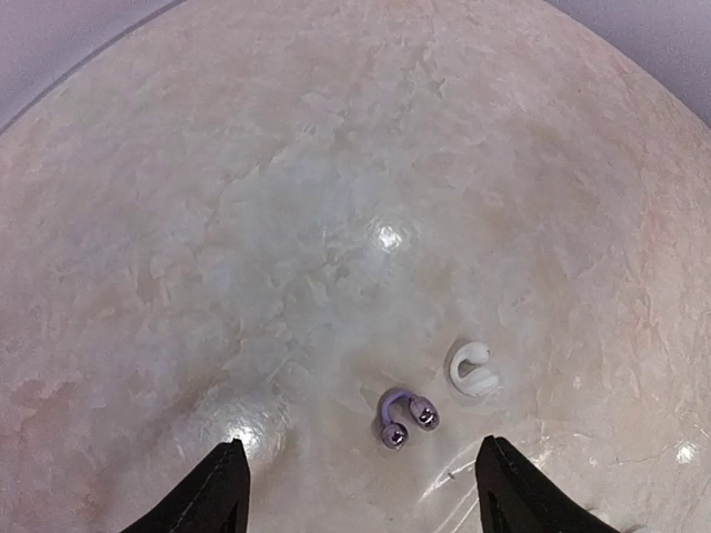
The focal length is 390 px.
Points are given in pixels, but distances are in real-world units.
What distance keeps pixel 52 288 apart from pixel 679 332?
0.429m

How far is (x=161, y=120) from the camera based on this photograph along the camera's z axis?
0.237m

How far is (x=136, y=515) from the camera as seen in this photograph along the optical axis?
0.475ft

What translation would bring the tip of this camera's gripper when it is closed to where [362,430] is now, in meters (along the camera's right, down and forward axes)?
(0.002, 0.028, 0.085)

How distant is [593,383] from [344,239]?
17.5 cm

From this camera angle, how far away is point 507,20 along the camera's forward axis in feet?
1.168

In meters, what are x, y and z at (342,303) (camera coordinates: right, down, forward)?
(-0.007, 0.019, 0.204)

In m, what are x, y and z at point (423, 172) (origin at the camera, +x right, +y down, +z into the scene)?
(0.043, -0.061, 0.245)

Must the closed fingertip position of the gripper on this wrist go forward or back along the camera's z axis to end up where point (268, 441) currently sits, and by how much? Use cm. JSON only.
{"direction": "forward", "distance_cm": 7.7}

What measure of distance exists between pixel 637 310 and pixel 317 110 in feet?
0.874

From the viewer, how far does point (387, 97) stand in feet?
0.885

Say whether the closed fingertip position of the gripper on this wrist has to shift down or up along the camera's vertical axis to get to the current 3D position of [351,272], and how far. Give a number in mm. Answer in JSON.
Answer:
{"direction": "up", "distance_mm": 48}

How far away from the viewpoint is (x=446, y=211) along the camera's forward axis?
0.772 ft

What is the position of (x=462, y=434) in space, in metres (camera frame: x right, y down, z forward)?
(0.054, 0.086, 0.184)

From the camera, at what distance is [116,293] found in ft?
0.616

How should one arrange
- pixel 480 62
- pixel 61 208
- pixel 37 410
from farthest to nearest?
pixel 480 62
pixel 61 208
pixel 37 410

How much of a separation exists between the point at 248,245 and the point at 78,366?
0.118 metres

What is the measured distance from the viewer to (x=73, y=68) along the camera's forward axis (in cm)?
25.5

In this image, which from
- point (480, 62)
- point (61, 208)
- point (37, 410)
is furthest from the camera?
point (480, 62)

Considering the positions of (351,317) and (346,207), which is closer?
(351,317)

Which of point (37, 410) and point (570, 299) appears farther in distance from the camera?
point (570, 299)

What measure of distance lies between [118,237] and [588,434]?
0.985ft

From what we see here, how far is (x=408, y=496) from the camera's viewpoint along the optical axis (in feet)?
0.552

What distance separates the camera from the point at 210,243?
0.207 m

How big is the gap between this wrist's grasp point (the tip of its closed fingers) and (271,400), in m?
0.096

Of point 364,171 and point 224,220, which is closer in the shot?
point 224,220

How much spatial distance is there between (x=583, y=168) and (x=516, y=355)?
0.572ft
